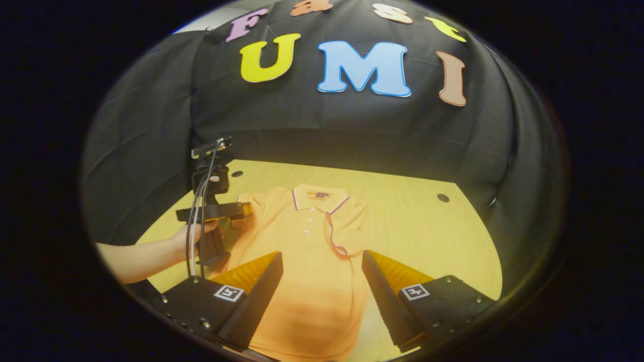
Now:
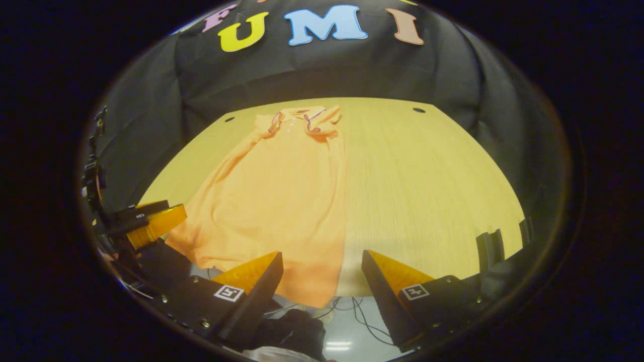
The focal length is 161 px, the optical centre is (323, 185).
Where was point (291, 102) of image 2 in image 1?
[308, 168]
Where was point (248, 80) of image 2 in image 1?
[264, 127]
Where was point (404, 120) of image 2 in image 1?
[430, 220]
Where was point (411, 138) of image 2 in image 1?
[433, 252]
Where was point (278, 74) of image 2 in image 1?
[299, 129]
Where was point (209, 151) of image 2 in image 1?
hidden
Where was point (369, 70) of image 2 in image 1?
[401, 142]
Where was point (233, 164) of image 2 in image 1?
hidden
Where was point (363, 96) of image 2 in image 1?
[388, 171]
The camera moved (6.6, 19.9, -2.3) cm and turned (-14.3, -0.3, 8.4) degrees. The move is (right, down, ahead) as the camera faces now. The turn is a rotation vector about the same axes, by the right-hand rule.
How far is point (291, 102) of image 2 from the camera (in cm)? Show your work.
Match in image 1: (308, 168)
Lens distortion: too large to triangulate
Depth ≈ 64.1 cm
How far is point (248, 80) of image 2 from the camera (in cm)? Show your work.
Match in image 1: (264, 127)
Lens distortion: too large to triangulate
Depth ≈ 57.6 cm
